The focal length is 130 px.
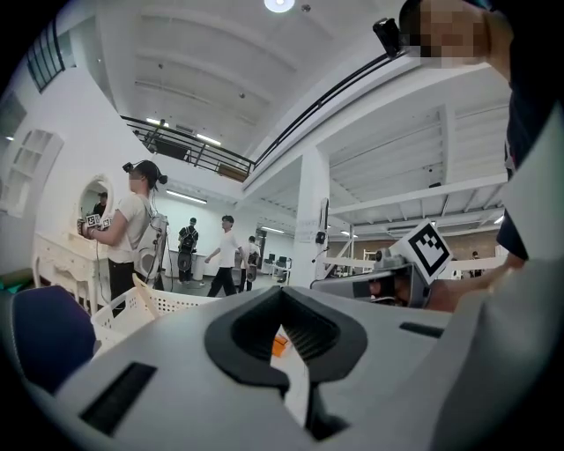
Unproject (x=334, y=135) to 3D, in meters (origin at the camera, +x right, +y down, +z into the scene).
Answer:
(0.552, -0.940, 1.186)

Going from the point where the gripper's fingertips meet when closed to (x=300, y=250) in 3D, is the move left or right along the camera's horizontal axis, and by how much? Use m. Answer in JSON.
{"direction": "right", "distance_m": 0.161}

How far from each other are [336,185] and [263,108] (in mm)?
4090

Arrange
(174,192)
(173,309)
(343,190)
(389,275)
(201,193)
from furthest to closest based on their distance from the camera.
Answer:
(201,193)
(174,192)
(343,190)
(173,309)
(389,275)

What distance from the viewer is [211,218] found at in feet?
13.13

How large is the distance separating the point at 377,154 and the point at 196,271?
16.116ft

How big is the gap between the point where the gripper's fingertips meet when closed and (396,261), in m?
0.14

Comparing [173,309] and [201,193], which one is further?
[201,193]

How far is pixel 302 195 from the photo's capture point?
1.35 meters

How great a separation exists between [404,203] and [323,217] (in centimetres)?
65.5

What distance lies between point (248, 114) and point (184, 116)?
281.3cm

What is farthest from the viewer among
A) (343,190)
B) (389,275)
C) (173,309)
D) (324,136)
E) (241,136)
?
(241,136)

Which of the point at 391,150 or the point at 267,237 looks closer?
the point at 391,150

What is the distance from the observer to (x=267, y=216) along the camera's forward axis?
15.952ft

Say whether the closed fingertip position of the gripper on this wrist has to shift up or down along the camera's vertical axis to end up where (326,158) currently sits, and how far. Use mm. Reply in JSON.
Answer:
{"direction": "up", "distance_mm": 831}

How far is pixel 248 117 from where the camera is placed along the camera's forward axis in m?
4.31

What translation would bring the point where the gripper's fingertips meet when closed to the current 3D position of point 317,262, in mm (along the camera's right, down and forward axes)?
(301, 270, 990)

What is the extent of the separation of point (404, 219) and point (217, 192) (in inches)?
142.48

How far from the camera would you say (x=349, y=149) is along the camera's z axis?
5.274 ft

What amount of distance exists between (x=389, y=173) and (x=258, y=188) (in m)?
2.45

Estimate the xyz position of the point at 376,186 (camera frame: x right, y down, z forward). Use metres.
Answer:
(1.904, -0.772, 2.282)

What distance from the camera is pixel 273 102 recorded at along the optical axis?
369.0cm

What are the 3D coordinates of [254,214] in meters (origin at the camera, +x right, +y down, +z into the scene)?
(-1.019, -0.378, 4.848)

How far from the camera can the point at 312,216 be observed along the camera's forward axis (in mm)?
1178

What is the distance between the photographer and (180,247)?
2855mm

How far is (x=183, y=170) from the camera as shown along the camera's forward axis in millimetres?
2672

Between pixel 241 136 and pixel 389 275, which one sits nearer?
pixel 389 275
